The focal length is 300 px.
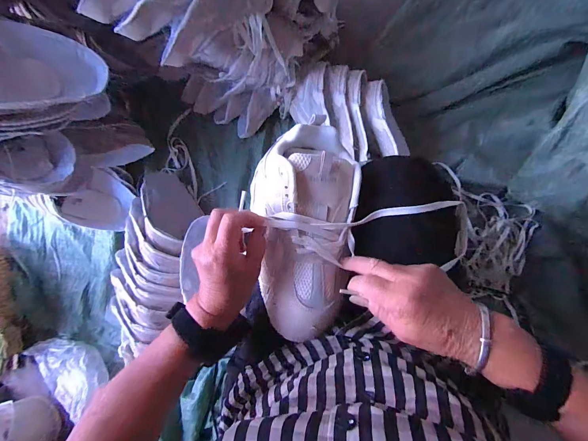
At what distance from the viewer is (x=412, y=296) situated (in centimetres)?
26.4

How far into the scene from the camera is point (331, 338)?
0.36 meters

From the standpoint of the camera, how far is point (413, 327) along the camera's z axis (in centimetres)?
27.0

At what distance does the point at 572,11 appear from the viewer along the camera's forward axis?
669mm

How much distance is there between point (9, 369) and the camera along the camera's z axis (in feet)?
2.75

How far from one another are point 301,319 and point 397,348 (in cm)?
11.1

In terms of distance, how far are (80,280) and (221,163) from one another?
52.8 cm

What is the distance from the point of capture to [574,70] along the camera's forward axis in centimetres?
62.9

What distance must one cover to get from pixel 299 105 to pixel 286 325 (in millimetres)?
509

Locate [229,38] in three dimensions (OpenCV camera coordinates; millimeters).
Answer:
(-118, -332, 540)

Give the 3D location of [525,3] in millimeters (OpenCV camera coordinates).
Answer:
(550, -516, 704)

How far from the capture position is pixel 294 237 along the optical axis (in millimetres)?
338

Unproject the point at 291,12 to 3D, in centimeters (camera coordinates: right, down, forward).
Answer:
(-0.5, -37.4, 53.3)

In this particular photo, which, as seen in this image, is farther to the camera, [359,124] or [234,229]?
[359,124]

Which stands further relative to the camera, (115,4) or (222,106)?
(222,106)

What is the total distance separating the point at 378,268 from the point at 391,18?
29.32 inches

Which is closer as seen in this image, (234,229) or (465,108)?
(234,229)

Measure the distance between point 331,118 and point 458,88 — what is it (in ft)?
1.13

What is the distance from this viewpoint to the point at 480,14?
0.72 metres

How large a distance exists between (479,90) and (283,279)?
0.69 m

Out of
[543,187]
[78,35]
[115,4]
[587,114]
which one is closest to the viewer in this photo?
[115,4]

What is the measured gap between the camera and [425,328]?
26.5 cm

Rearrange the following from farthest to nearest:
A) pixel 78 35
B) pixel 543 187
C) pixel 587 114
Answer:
pixel 78 35
pixel 543 187
pixel 587 114
